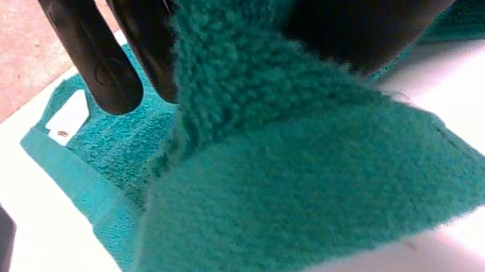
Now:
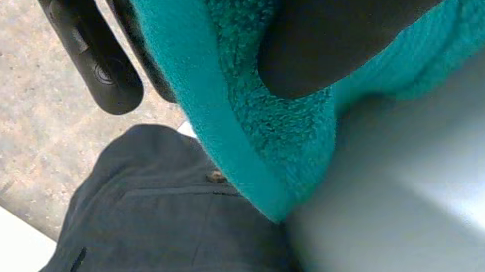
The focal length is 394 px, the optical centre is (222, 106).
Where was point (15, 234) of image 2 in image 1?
out of view
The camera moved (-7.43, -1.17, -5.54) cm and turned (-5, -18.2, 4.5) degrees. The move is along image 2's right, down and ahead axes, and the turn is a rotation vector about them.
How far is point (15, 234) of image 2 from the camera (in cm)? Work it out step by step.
In image 1: out of view, so can't triangulate
Depth by eye: about 56.5 cm
